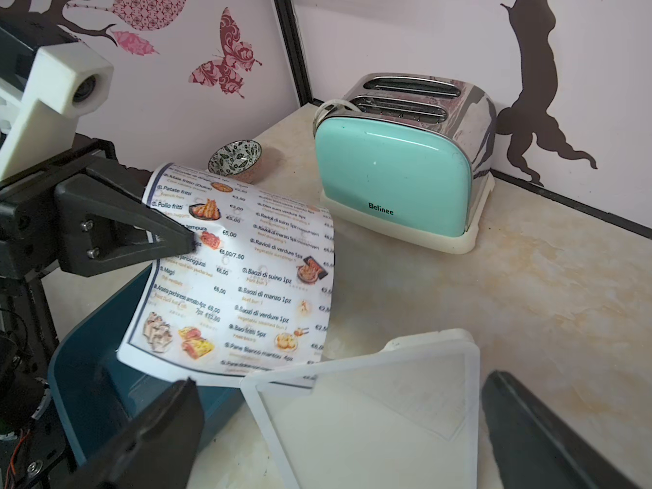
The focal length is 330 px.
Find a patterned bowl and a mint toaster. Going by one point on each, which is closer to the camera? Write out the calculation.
Patterned bowl: at (232, 163), depth ≈ 74.4 cm
Mint toaster: at (404, 154), depth ≈ 43.7 cm
Depths: 43.7 < 74.4
Closer: mint toaster
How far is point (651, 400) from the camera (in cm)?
35.1
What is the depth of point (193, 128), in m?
0.80
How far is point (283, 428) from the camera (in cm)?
25.2
